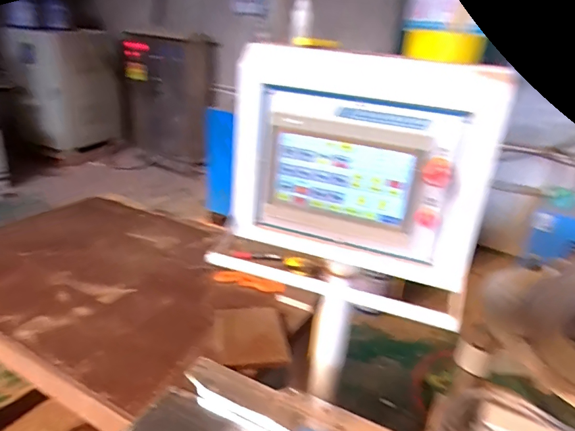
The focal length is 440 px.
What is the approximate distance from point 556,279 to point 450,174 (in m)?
0.61

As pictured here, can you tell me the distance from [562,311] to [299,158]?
75.6 cm

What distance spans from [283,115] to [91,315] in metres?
0.65

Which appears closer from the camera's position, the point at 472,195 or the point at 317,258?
the point at 472,195

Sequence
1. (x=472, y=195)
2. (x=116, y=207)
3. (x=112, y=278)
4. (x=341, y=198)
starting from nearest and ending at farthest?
1. (x=472, y=195)
2. (x=341, y=198)
3. (x=112, y=278)
4. (x=116, y=207)

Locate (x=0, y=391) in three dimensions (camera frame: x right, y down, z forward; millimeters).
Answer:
(-1134, 699, 1748)

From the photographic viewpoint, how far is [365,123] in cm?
74.4

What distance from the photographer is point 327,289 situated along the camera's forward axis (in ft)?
2.87

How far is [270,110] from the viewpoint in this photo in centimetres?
76.1

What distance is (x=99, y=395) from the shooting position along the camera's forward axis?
2.646ft

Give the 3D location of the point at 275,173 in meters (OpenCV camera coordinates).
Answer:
(-0.022, -0.076, 0.790)

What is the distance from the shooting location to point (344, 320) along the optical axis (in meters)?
0.90

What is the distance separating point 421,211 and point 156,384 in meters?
0.58

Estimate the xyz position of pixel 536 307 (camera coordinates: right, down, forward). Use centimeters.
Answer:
(61.1, 22.7, 108.4)

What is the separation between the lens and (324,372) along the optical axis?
93.4 centimetres

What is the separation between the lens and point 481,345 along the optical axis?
1058mm

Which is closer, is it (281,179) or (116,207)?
(281,179)

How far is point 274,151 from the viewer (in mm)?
776

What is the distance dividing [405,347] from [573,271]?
4.030 feet

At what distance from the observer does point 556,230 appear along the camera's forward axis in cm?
241.4

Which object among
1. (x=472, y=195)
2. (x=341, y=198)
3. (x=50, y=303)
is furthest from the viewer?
(x=50, y=303)

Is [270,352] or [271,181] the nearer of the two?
[271,181]

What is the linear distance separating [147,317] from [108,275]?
0.966ft
